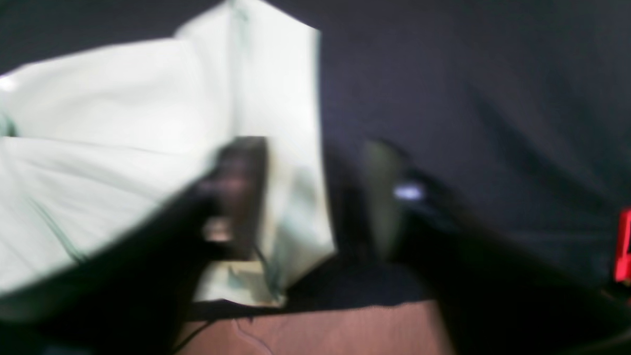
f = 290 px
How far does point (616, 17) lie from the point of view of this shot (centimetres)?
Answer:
18.1
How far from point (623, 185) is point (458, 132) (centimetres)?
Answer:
12.0
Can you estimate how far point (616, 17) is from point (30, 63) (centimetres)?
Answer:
39.4
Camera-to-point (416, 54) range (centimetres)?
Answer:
19.3
